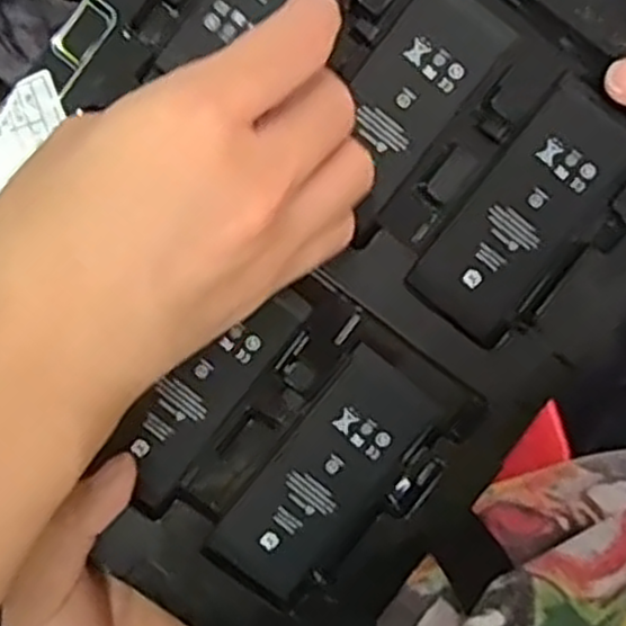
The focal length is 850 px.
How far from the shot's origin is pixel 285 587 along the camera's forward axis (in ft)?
1.049

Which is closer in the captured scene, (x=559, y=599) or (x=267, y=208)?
(x=267, y=208)

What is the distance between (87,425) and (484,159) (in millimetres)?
174

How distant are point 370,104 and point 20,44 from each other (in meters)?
0.627

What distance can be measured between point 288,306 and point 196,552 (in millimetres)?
95

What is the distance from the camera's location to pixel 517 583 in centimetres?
30.4

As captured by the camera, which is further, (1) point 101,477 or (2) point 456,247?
(2) point 456,247

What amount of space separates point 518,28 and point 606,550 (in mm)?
186

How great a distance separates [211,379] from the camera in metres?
0.307

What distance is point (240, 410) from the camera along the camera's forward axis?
1.020 feet

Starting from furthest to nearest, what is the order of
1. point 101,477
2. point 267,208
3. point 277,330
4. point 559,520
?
point 559,520 > point 277,330 > point 101,477 > point 267,208

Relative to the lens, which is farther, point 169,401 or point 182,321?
point 169,401

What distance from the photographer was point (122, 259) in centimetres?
21.1

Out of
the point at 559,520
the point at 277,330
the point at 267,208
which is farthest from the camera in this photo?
the point at 559,520

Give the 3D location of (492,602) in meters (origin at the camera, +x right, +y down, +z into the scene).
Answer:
(0.057, 0.095, 0.296)

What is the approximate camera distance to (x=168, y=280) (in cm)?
21.7

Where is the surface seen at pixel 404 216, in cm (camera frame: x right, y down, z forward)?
(3.2, -3.5, 31.0)

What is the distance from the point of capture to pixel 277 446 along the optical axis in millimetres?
314

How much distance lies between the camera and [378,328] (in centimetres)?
31.4

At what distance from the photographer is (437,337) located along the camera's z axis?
0.314 metres

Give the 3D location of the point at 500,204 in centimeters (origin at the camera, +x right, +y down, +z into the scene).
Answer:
(6.6, -4.0, 31.9)

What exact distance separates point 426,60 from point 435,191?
1.84 inches

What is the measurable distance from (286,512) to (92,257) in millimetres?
146
